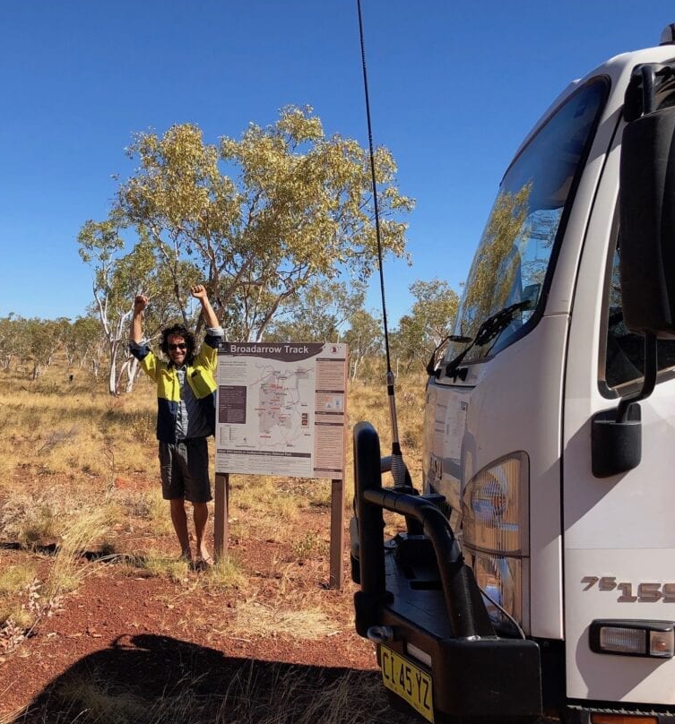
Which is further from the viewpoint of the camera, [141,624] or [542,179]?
[141,624]

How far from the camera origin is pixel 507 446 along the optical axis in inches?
78.3

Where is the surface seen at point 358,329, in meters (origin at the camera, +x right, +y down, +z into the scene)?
(1.56, -2.47, 57.23)

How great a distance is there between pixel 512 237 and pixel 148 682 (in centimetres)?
302

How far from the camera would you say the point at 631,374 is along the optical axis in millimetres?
1934

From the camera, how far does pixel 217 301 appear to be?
18.3 metres

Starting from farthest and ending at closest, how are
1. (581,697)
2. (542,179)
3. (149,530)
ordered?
(149,530) → (542,179) → (581,697)

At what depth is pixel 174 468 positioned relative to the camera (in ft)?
18.7

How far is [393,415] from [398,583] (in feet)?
2.13

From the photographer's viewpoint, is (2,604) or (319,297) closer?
(2,604)

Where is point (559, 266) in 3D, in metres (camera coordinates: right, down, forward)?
(0.59, -0.25, 2.02)

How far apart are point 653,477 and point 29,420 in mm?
17208

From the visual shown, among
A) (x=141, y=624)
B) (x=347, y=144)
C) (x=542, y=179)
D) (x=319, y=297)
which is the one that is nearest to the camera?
(x=542, y=179)

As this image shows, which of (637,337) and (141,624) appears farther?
(141,624)

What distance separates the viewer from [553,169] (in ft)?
7.90

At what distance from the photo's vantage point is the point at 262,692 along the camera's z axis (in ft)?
12.8

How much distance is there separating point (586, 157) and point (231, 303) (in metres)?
19.2

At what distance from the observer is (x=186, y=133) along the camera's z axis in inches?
686

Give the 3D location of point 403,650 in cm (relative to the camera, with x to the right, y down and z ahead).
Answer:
(19, 85, 220)

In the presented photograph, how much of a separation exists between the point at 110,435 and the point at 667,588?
563 inches

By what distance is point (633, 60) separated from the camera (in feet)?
6.82

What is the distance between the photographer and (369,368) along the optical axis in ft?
163

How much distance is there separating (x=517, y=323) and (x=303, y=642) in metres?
3.08
